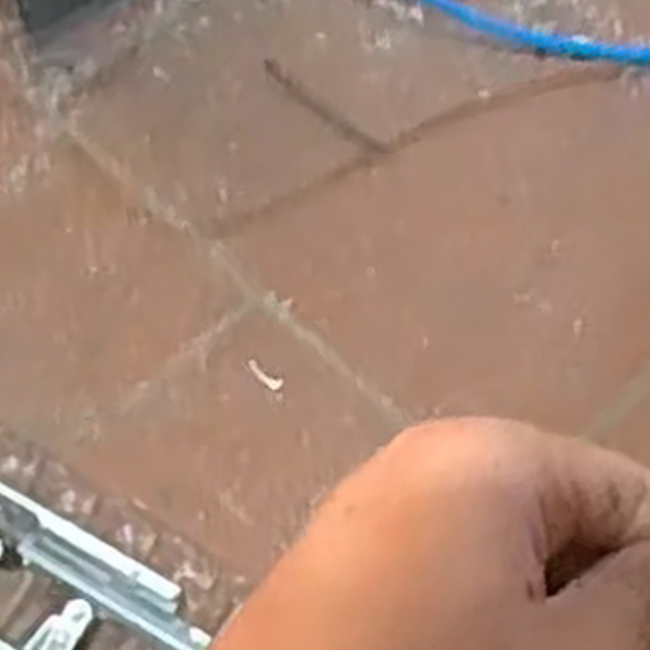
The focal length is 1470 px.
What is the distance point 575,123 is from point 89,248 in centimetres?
31.5

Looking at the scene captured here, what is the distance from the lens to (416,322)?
871 mm

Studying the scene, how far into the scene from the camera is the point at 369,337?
2.840 feet

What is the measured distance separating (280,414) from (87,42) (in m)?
0.297

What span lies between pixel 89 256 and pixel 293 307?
12.8cm

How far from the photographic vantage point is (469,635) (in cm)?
25.1

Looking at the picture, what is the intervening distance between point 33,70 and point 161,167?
0.373 feet

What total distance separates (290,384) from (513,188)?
194 mm

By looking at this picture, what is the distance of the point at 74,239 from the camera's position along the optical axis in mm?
897

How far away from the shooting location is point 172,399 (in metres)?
0.845

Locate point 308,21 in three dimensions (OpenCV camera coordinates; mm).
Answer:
(-11, -198, 978)

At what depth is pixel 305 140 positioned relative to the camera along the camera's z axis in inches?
36.83

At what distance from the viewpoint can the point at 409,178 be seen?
0.925 metres

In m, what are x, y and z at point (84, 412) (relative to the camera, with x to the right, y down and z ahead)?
(-0.137, 0.050, 0.835)

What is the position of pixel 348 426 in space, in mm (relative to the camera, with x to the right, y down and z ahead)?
(13, 58, 833)

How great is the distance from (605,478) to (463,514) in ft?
0.163

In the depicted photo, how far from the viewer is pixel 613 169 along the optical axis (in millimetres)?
918

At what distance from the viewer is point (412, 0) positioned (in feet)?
3.240
